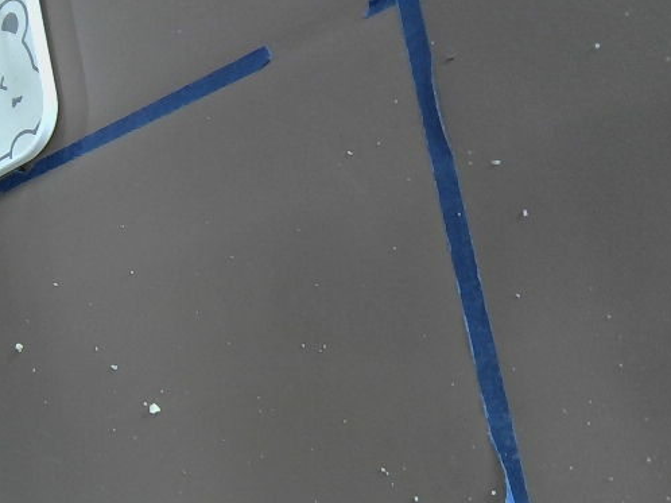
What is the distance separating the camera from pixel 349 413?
0.943 feet

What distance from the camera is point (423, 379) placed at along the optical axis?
0.889ft

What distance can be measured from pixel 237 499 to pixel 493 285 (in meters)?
0.173

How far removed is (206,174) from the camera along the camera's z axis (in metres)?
0.327

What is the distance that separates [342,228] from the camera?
290 millimetres

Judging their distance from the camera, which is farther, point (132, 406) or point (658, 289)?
point (132, 406)

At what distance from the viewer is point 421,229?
273 millimetres

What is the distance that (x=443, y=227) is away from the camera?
0.268m

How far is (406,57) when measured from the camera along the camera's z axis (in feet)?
0.907

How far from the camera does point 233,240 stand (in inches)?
12.57

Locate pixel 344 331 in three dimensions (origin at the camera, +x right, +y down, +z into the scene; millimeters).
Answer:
(4, 37, 289)

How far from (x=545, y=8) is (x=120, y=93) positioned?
9.10 inches

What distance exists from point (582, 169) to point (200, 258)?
19.0 cm

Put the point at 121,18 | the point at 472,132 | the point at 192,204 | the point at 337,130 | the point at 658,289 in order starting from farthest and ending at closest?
the point at 121,18, the point at 192,204, the point at 337,130, the point at 472,132, the point at 658,289

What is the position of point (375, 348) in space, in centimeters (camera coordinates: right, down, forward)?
(1.8, 4.4, 28.2)

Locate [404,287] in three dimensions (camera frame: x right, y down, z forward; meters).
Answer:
(0.030, 0.016, 0.276)

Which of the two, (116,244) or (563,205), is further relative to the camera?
(116,244)

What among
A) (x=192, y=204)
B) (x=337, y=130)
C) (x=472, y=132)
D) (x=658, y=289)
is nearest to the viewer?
(x=658, y=289)

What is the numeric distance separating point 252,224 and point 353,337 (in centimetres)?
7.8

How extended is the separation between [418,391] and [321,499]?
0.075 m

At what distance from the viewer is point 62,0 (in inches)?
14.95

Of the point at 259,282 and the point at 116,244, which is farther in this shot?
the point at 116,244

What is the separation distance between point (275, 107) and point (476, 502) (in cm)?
20.2
